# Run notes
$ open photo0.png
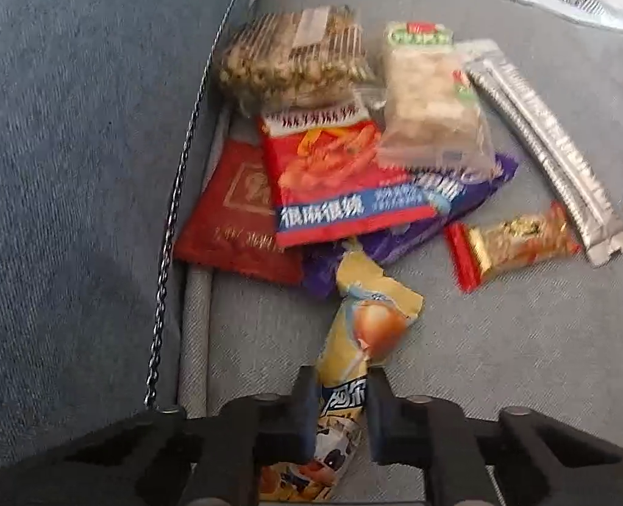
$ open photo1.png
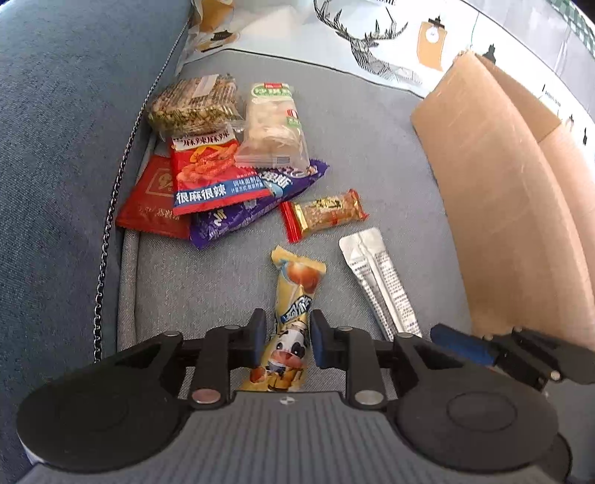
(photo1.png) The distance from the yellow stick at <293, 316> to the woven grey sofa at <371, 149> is 20.0 centimeters.
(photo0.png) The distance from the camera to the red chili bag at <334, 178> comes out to 19.4 centimeters.
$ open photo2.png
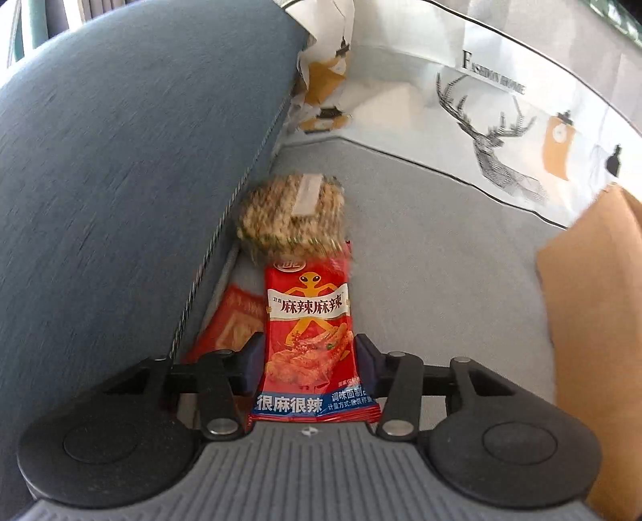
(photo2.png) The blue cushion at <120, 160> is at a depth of 8.6 centimeters.
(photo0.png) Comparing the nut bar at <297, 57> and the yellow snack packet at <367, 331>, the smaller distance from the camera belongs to the yellow snack packet.
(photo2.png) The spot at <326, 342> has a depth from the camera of 15.9 centimeters.
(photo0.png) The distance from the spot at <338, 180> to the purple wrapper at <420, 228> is 4.2 centimeters.
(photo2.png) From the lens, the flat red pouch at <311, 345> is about 15.7 centimeters away.
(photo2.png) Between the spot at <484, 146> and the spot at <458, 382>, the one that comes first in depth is the spot at <458, 382>.
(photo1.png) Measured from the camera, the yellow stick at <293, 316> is 14.7 centimeters away.
